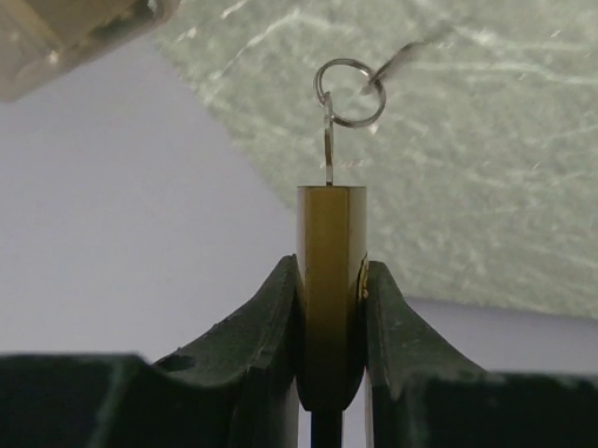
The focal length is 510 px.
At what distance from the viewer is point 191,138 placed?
733 millimetres

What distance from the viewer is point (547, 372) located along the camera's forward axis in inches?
24.04

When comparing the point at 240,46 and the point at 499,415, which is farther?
the point at 240,46

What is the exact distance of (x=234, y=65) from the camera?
62.7 cm

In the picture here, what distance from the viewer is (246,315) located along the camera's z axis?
10.0 cm

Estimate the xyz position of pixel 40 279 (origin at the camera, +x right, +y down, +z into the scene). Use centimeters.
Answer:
(-29.3, 6.3, 62.2)

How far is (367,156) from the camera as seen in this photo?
0.61 meters

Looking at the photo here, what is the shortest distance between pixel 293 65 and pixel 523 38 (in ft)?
0.86

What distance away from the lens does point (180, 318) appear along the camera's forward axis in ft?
2.39

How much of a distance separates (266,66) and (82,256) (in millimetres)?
319

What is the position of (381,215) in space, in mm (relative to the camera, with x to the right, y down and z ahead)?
(115, -11, 690)

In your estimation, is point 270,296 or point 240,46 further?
point 240,46

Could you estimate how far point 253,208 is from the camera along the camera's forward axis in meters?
0.80

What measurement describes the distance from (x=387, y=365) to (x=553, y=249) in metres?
0.54

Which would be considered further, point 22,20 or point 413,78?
point 413,78

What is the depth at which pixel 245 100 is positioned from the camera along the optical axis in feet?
2.20

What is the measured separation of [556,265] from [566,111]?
220mm

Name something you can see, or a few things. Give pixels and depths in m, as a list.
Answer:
- padlock [331, 232]: 0.099 m
